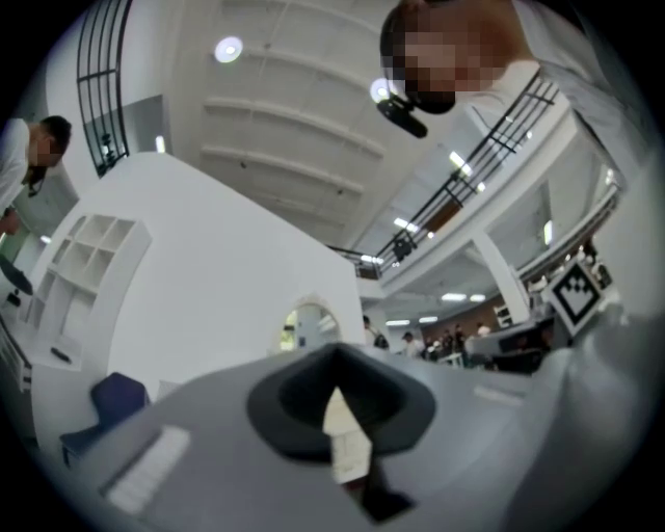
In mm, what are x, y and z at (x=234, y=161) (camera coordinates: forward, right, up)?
(3591, -2799, 3073)

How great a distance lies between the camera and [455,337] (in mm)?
4671

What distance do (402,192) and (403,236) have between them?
1.910m

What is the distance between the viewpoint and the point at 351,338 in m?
1.158

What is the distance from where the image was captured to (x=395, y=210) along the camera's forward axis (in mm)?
5151

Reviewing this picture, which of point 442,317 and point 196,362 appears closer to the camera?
point 196,362

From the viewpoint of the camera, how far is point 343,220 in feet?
19.402

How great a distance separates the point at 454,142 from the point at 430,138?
114.2cm

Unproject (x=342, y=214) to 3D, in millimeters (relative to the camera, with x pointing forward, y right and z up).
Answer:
(5659, 416, 1983)

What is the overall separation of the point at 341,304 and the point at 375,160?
475.6 cm

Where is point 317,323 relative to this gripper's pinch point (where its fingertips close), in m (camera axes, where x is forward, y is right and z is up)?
(1.026, -0.111, -0.369)

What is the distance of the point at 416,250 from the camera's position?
2848 mm

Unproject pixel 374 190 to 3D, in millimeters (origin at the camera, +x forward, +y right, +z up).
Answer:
(4571, 1372, 2440)

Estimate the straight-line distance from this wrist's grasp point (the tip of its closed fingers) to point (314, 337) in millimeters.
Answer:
1071

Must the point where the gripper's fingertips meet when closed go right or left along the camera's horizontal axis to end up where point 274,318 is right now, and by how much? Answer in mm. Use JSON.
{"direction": "left", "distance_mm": 397}

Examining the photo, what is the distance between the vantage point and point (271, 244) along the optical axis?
4.310 ft

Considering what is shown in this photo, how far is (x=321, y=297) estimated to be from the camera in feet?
4.016

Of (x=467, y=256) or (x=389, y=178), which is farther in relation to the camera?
(x=389, y=178)

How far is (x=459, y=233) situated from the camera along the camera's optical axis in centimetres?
206.7

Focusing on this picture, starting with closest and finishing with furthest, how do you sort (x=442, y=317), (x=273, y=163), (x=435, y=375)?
(x=435, y=375) → (x=273, y=163) → (x=442, y=317)

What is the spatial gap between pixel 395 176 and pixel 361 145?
4.288 ft

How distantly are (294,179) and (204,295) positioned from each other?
4526 millimetres

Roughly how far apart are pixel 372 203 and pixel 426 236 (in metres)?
2.275

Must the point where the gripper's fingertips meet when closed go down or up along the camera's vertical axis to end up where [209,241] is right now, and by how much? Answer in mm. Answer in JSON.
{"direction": "up", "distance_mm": 268}

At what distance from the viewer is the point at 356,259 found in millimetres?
4061

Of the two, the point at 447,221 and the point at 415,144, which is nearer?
the point at 447,221

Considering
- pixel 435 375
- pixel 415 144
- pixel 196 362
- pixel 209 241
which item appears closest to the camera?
pixel 435 375
